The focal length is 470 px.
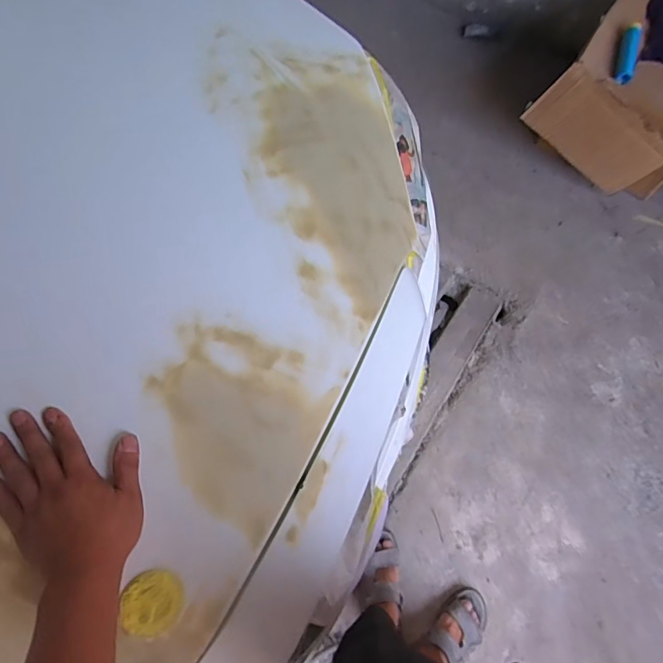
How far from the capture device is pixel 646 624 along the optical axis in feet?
3.75

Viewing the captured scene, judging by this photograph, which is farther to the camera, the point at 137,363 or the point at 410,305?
the point at 410,305

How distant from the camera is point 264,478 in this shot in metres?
0.48

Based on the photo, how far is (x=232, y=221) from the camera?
0.55 m

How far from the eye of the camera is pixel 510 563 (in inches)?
46.95

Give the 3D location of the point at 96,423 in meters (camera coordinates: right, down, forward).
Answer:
(-0.232, 0.091, 0.461)

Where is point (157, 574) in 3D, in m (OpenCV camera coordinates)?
(-0.161, 0.225, 0.433)

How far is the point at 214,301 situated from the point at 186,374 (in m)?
0.09

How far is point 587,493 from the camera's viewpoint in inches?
49.50

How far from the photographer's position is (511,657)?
1.11 m

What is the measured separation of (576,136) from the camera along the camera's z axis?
146.7cm

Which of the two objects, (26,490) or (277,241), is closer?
(26,490)

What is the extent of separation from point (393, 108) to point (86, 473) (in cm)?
69.9

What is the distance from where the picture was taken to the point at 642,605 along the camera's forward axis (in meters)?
1.16

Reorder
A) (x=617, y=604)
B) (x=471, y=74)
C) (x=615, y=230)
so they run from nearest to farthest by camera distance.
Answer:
(x=617, y=604), (x=615, y=230), (x=471, y=74)

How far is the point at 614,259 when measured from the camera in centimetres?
151.9

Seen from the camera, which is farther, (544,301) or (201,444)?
(544,301)

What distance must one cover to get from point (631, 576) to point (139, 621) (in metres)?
1.24

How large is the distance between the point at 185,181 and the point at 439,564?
3.598 feet

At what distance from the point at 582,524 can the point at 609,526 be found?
71 mm

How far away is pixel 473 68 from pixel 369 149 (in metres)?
1.51

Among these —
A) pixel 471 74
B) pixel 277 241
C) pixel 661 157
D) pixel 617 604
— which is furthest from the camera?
pixel 471 74

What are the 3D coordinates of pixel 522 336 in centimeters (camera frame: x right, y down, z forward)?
(57.2, 1.5, 140.2)
